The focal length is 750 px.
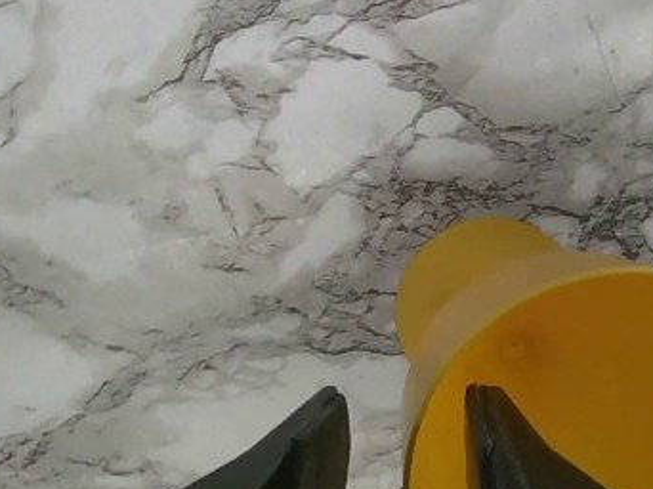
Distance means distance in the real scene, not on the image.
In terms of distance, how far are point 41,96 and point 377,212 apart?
12.8cm

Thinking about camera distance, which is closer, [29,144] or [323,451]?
[323,451]

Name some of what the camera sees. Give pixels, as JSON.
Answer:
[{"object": "yellow glass", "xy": [627, 415]}]

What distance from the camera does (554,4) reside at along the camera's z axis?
27.6 centimetres

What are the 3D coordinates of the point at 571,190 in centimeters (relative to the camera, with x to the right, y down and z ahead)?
(9.5, -2.1, 28.2)

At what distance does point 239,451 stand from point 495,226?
5.34 inches

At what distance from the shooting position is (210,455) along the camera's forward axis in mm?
304

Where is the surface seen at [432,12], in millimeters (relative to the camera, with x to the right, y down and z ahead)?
(39, -85, 279)

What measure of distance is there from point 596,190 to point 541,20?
6.7 cm

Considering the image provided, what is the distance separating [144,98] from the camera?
29.0cm

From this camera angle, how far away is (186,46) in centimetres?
28.7

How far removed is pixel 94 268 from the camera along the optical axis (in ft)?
0.981

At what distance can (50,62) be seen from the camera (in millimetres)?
292

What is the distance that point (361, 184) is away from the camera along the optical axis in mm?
288

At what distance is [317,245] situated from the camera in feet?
0.958

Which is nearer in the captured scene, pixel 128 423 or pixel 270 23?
pixel 270 23

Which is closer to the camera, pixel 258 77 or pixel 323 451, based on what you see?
pixel 323 451

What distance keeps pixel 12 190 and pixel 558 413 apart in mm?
215
